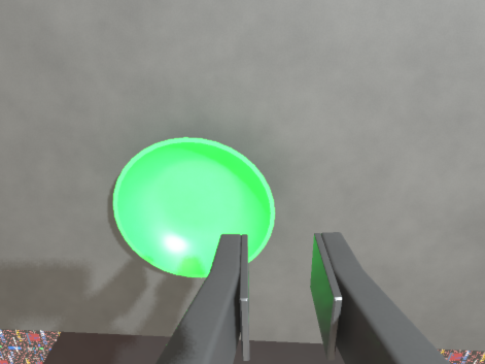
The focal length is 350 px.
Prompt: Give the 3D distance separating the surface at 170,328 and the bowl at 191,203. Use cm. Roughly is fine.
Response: Around 15 cm, point to point.

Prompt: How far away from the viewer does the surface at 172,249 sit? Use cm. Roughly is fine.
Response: Looks like 29 cm.

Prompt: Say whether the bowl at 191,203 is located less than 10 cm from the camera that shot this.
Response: nope

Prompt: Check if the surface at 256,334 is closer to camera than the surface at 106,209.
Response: nope

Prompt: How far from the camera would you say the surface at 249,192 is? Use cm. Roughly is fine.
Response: It's 27 cm away.

